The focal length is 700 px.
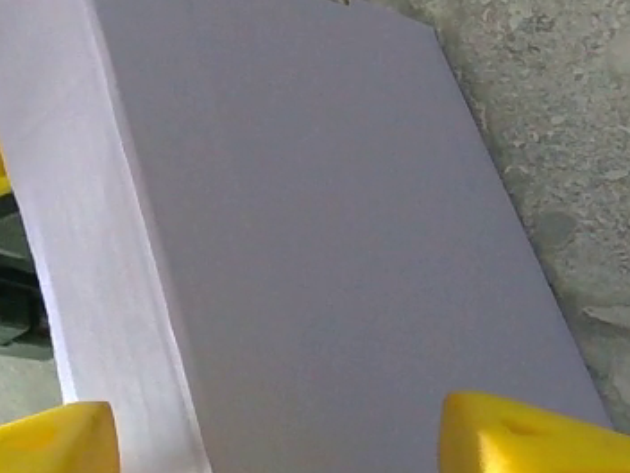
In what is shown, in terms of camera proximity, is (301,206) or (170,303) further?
(301,206)

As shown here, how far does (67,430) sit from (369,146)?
3.92 inches

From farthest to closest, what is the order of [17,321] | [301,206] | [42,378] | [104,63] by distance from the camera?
1. [42,378]
2. [17,321]
3. [301,206]
4. [104,63]

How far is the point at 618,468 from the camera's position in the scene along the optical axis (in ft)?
0.249

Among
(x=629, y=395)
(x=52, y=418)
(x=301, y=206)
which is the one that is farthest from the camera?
(x=629, y=395)

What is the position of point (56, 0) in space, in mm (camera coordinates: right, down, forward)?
(-46, -41, 117)

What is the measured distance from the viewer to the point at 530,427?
0.277 feet

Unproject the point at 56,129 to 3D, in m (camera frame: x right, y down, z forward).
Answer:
(-0.045, -0.018, 0.117)

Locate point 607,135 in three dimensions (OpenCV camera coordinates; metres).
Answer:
(0.083, -0.029, 0.201)

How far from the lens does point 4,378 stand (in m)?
0.404

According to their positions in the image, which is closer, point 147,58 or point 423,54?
point 147,58

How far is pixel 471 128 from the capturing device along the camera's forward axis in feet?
0.707

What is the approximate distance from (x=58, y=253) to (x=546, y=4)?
0.536ft

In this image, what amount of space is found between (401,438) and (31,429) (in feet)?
0.217

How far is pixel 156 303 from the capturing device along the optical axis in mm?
101

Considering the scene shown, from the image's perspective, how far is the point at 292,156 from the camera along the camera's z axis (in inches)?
5.35

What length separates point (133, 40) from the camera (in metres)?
0.115

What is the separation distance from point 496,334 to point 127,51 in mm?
109

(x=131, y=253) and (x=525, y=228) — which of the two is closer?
(x=131, y=253)

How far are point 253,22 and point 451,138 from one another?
0.078m

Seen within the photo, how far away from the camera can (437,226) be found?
0.560ft

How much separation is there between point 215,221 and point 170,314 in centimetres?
2.0

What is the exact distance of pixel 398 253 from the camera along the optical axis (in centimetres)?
15.1
